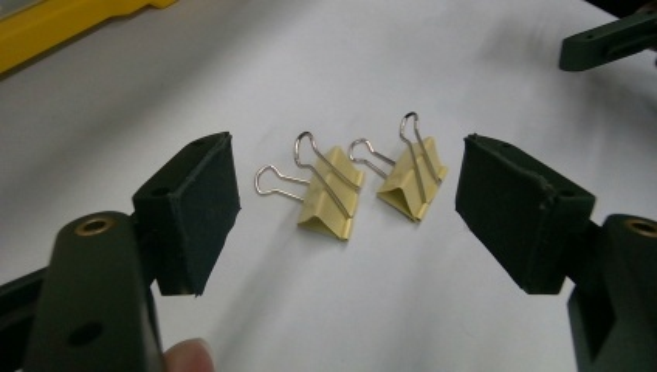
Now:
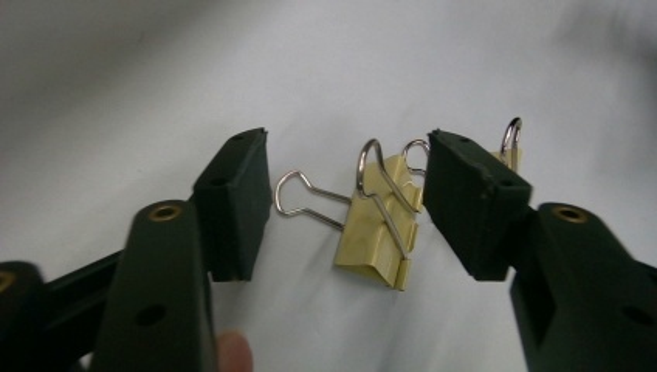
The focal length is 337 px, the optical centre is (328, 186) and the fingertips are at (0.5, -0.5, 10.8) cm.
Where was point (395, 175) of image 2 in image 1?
[333, 160]
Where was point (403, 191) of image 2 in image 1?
[343, 171]
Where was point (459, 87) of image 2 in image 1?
[395, 99]
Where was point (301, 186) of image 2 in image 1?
[273, 175]
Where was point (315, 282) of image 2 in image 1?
[285, 238]
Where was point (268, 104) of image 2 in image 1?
[249, 123]
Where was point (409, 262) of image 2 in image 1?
[351, 220]
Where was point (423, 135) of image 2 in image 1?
[366, 135]
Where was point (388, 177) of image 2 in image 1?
[325, 160]
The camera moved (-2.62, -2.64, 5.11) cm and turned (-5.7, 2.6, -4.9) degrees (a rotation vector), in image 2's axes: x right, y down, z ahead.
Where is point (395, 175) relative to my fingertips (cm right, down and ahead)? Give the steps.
Same point in image 1: (333, 160)
Lens distortion: small
Without the rotation = (333, 160) rotated by (5.7, -2.6, 4.9) degrees = (321, 126)
Shift in x = 321 - 395 = -74 px
Pixels from centre = 321 - 328 = -7 px
Depth = (focal length * move right - pixels from centre * move ahead) / shift = (337 * (-2.62) - (-7) * 5.11) / (-74) = (-882.94 - (-35.77)) / (-74) = -847.17 / (-74) = 11.4 cm
Right of the camera = (x - centre x) * depth / focal length = (395 - 328) * 11.4 / 337 = 2.3 cm
Down from the camera = (y - centre y) * depth / focal length = (175 - 186) * 11.4 / 337 = -0.4 cm
From the fingertips = (right, down, depth) - fingertips = (2.3, -0.4, 11.4) - (0.5, -0.5, 10.8) = (1.8, 0.1, 0.6) cm
Is that point where the fingertips would close? maybe
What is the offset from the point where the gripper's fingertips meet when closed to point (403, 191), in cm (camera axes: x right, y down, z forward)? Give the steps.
Same point in image 1: (343, 171)
Lens distortion: small
Without the rotation = (343, 171) rotated by (5.7, -2.6, 4.9) degrees = (330, 138)
Shift in x = 330 - 403 = -73 px
Pixels from centre = 330 - 328 = 2 px
Depth = (focal length * move right - pixels from centre * move ahead) / shift = (337 * (-2.62) - 2 * 5.11) / (-73) = (-882.94 - 10.22) / (-73) = -893.16 / (-73) = 12.2 cm
Right of the camera = (x - centre x) * depth / focal length = (403 - 328) * 12.2 / 337 = 2.7 cm
Down from the camera = (y - centre y) * depth / focal length = (191 - 186) * 12.2 / 337 = 0.2 cm
From the fingertips = (right, down, depth) - fingertips = (2.7, 0.2, 12.2) - (0.5, -0.5, 10.8) = (2.2, 0.7, 1.4) cm
Is that point where the fingertips would close? maybe
